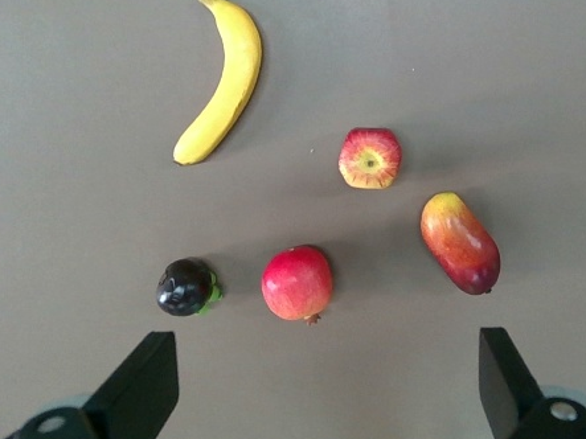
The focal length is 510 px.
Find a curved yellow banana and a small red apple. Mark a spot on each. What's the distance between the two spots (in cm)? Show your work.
Curved yellow banana: pixel (222, 81), depth ≈ 53.5 cm
Small red apple: pixel (371, 158), depth ≈ 51.7 cm
Difference across the image ≈ 17.4 cm
Depth difference = 53.5 - 51.7 = 1.8 cm
Straight-line distance = √(difference across the image² + depth difference²) = √(17.4² + 1.8²) = 17.5 cm
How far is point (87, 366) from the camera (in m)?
0.64
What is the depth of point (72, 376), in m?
0.64
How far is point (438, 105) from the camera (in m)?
0.56
